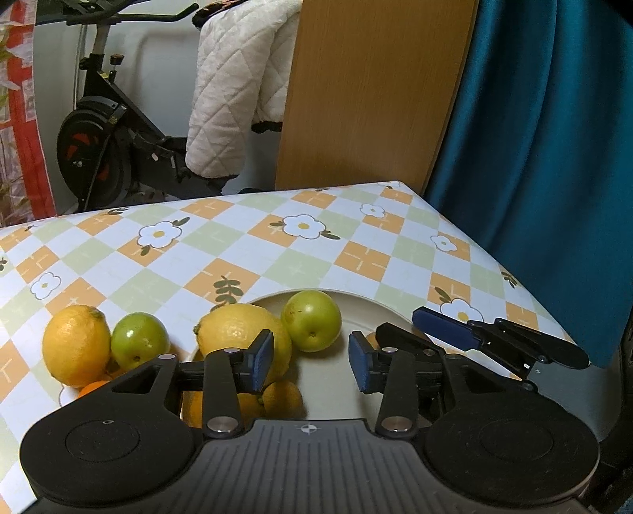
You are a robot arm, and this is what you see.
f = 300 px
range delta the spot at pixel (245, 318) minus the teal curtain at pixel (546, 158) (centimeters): -16.3
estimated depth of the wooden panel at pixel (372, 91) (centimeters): 46.4
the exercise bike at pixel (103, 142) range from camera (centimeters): 83.0
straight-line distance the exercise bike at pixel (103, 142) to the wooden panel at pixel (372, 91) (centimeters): 96.8
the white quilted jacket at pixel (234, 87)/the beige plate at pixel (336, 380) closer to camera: beige plate
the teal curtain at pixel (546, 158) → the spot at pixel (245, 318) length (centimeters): 50.4
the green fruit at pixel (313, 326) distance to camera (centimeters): 20.9
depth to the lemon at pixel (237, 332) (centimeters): 17.5
